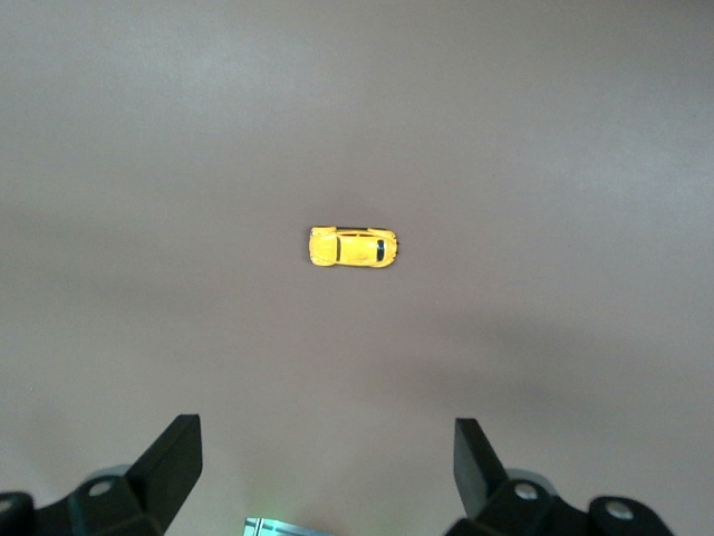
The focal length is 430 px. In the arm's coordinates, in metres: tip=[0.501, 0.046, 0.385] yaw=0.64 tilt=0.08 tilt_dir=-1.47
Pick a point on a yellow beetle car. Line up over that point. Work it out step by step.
Yellow beetle car: pixel (353, 246)
Where the gripper would land: (360, 264)
Error right in the image ≈ -0.008 m
Error up in the image ≈ 0.022 m
Image right, in the arm's axes = (cos(yaw), sin(yaw)) = (cos(0.64), sin(0.64)) = (0.802, 0.597)
Image up, in the arm's axes = (-sin(yaw), cos(yaw)) = (-0.597, 0.802)
Move = error right * image right + error up * image up = -0.008 * (0.802, 0.597) + 0.022 * (-0.597, 0.802) = (-0.020, 0.013) m
New position = tip + move = (0.501, 0.046) + (-0.020, 0.013) = (0.481, 0.059) m
Length of the move = sqrt((-0.020)^2 + 0.013^2) = 0.024 m
Already lined up (within 0.02 m)? 0.024 >= 0.02, so no
